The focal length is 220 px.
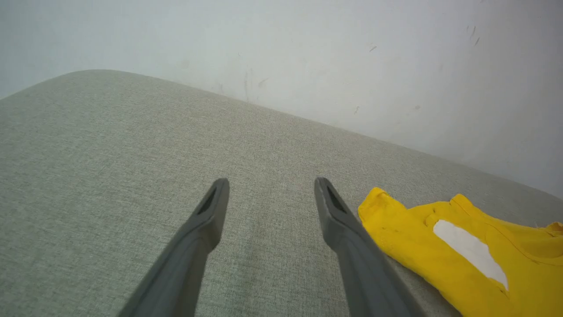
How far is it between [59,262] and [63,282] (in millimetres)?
14

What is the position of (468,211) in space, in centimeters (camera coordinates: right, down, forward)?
(22.7, 7.1, 25.3)

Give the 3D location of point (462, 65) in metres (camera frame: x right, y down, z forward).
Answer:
(0.367, -0.174, 0.420)

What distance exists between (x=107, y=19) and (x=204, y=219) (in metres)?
0.602

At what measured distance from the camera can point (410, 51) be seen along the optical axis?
421mm

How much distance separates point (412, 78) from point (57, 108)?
589mm

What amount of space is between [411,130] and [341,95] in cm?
19.4

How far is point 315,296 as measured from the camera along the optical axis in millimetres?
152

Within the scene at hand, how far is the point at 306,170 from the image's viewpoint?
0.254 meters

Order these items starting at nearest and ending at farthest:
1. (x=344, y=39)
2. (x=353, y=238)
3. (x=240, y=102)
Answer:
(x=353, y=238) < (x=240, y=102) < (x=344, y=39)

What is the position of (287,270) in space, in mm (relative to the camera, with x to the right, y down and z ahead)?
(6, 87, 160)

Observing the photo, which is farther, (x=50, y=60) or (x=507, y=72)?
(x=50, y=60)

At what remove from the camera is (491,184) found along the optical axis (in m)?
0.361

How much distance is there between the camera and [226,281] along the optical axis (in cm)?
14.6

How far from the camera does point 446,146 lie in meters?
0.536

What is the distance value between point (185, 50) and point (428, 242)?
543mm

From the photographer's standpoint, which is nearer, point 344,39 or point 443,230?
point 443,230

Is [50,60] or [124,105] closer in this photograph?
[124,105]

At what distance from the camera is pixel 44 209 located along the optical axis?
156 mm

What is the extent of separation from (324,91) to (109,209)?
1.456ft

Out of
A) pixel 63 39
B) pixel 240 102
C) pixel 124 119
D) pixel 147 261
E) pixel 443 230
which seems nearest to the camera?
pixel 147 261

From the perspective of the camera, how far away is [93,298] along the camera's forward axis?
125 mm

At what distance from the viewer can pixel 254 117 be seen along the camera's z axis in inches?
13.46
